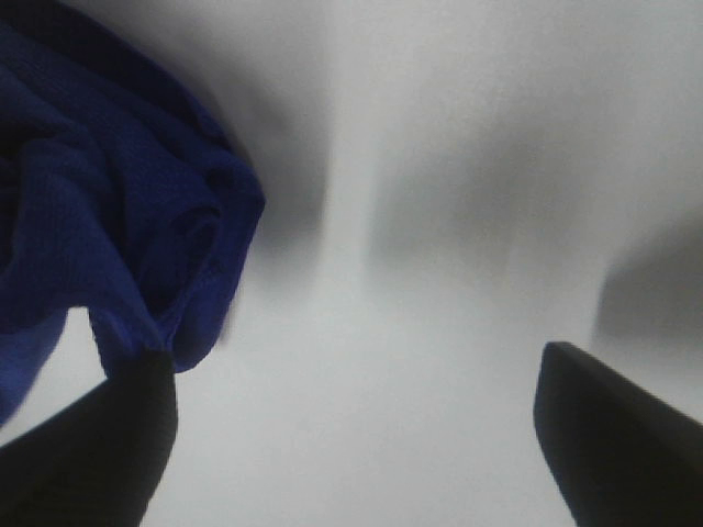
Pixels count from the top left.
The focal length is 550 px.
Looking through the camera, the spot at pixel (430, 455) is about 16.2 cm away.
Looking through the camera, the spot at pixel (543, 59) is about 11.3 cm away.
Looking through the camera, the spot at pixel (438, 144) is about 12.8 cm away.
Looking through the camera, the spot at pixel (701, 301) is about 11.6 cm away.
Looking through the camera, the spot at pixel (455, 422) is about 15.4 cm away.
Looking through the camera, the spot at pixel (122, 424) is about 9.5 cm away.
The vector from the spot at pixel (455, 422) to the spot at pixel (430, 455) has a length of 1.6 cm.
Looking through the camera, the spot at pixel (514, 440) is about 14.7 cm away.
